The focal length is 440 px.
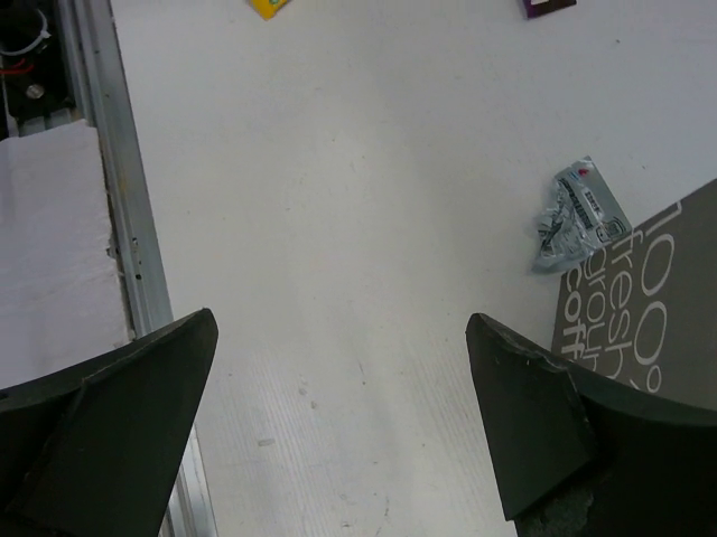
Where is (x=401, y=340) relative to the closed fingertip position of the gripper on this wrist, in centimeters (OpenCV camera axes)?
(4.5, 4.3, 25.0)

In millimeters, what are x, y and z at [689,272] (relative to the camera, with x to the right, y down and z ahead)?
(163, -1, 214)

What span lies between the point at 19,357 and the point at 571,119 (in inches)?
23.47

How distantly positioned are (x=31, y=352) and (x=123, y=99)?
290mm

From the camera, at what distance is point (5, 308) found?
0.43 m

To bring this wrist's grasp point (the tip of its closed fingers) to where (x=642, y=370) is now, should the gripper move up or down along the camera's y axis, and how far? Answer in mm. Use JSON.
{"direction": "down", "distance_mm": 35}

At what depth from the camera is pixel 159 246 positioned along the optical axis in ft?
1.43

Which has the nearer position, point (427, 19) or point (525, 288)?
point (525, 288)

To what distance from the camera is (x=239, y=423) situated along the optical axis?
1.269 ft

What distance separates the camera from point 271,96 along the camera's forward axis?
1.569 feet

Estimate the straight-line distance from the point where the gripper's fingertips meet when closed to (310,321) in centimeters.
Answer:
26.3

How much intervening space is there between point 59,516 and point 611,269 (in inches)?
13.01

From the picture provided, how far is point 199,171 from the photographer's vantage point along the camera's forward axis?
45.8 centimetres

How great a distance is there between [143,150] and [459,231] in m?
0.34

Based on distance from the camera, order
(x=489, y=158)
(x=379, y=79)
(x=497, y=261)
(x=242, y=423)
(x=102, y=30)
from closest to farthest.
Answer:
(x=242, y=423)
(x=497, y=261)
(x=489, y=158)
(x=379, y=79)
(x=102, y=30)

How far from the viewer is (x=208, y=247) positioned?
1.423 feet

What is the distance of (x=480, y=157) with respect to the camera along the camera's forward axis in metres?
0.45

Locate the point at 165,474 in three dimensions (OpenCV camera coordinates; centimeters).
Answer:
(-5.0, 5.2, 11.3)

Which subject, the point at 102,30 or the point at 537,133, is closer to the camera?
the point at 537,133

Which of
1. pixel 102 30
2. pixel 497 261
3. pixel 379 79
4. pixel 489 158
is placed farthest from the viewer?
pixel 102 30

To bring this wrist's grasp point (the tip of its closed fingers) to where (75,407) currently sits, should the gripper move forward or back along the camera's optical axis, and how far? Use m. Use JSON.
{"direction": "back", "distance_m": 0.073}

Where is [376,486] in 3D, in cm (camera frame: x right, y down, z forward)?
(1.5, 17.8, 36.7)

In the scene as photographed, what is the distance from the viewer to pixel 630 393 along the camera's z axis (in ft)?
0.27

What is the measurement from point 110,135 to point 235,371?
30.3cm

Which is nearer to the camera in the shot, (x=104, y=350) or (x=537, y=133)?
(x=104, y=350)

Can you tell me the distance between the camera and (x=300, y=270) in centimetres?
42.2

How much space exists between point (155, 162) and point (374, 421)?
347 mm
